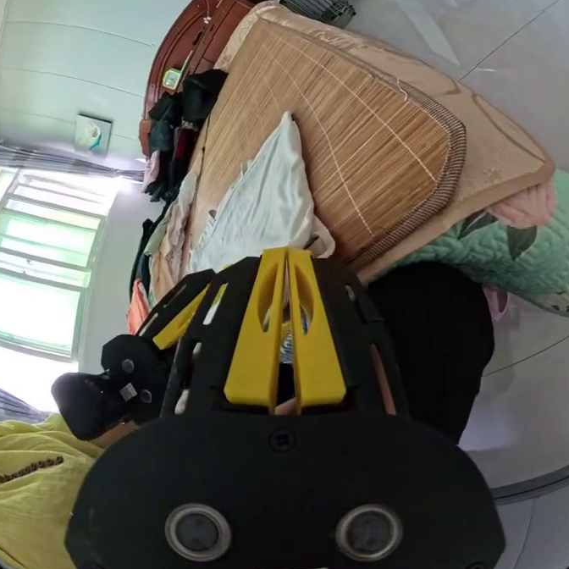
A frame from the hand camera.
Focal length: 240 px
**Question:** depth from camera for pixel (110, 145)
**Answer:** Roughly 222.1cm.

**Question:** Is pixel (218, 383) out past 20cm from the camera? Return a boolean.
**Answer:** False

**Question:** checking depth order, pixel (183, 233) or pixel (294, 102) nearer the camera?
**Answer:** Pixel (294, 102).

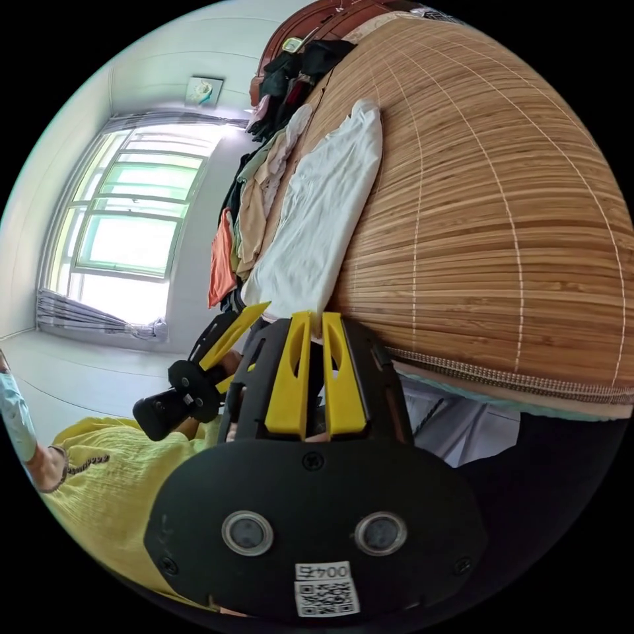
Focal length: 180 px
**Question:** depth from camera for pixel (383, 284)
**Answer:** Roughly 14.6cm.

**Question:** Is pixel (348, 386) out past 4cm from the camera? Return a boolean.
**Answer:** True

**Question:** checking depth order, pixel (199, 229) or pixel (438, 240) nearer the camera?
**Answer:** Pixel (438, 240).

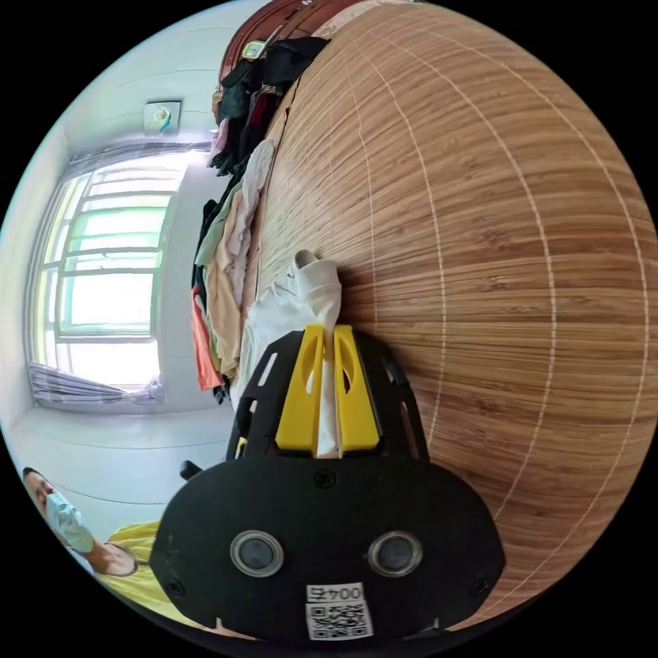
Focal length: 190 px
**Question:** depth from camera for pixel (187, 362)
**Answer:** Roughly 172.4cm.

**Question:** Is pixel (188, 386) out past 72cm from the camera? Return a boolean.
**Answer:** True

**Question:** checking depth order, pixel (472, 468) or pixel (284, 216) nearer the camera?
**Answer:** Pixel (472, 468).

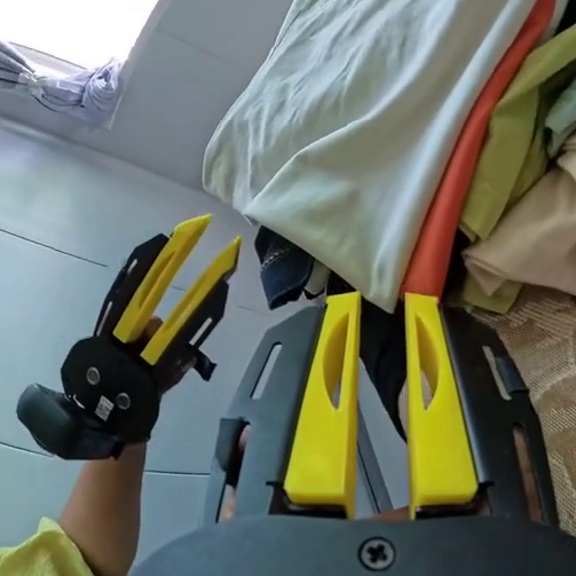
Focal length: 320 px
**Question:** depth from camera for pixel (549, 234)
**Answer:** Roughly 15.9cm.

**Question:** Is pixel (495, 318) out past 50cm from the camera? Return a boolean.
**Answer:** False

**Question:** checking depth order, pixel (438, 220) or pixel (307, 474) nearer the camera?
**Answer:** Pixel (307, 474).

